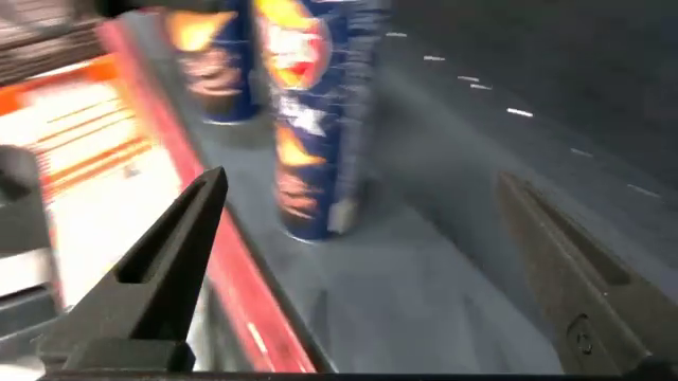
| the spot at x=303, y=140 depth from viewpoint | 21.9 centimetres |
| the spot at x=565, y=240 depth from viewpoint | 9.1 centimetres |
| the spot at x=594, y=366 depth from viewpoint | 7.5 centimetres |
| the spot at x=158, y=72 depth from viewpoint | 44.0 centimetres |
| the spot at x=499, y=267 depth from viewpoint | 28.5 centimetres |
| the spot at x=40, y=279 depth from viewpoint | 36.4 centimetres |
